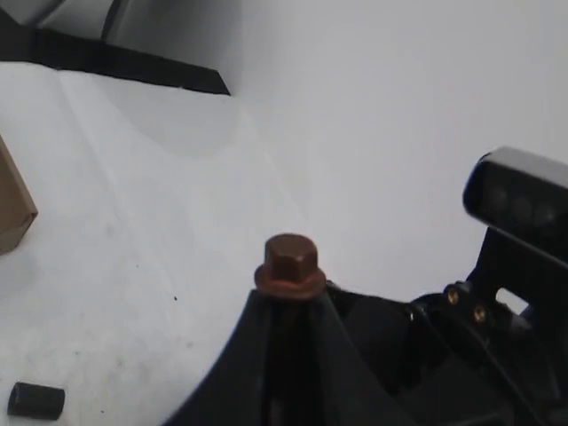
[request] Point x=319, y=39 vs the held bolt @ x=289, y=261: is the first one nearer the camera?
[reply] Nope
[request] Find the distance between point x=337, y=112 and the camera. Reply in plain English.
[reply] About 54.5 centimeters.
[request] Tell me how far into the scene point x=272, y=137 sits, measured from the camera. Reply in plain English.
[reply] Looks like 60.0 centimeters.
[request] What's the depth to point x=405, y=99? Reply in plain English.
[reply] Estimated at 49.9 centimeters.
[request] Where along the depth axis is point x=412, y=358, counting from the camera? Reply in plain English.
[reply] Around 15.1 centimeters.
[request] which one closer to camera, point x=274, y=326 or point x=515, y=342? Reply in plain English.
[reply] Point x=274, y=326 is nearer the lens.
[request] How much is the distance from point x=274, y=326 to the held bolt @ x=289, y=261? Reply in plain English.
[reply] Around 1.5 centimeters.
